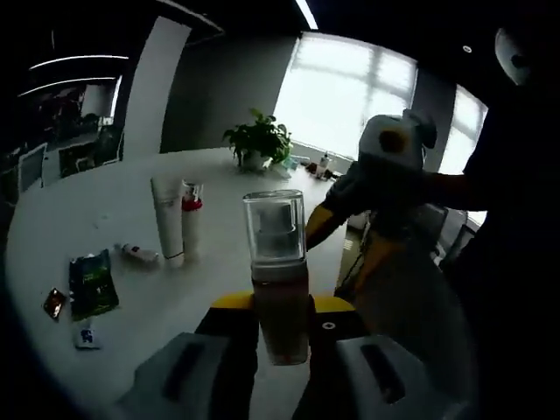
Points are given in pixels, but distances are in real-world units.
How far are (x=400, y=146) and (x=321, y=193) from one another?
0.830 meters

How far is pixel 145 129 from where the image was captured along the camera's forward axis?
200.4 cm

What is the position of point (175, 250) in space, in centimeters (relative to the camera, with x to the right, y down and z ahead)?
(-19.9, 7.5, 29.3)

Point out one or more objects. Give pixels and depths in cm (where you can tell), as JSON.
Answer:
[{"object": "red pump collar", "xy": [192, 204], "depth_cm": 29.7}, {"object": "white round table", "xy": [106, 210]}, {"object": "tall white squeeze tube", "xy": [166, 220], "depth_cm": 25.8}, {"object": "green potted plant", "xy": [256, 139], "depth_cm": 96.9}, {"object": "green foil sachet", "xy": [91, 283]}, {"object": "small dark packet", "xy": [53, 303]}]

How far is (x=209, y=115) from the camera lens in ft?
8.593

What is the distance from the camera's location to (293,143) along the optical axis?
236.3cm

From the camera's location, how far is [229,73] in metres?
2.296

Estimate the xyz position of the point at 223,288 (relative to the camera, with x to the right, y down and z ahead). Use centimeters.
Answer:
(-11.0, 14.4, 30.5)

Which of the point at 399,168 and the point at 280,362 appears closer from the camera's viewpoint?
the point at 280,362

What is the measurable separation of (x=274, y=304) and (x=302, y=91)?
8.754ft

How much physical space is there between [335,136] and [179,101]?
9.462ft

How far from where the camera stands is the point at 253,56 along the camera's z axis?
211.0 cm

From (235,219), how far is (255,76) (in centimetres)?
264.9

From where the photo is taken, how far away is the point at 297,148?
7.769 feet

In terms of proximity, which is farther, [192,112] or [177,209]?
[192,112]

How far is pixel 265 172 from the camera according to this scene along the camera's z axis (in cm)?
107.0

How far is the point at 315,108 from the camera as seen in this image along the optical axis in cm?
218.1

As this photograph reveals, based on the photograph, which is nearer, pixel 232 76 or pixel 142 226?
pixel 142 226
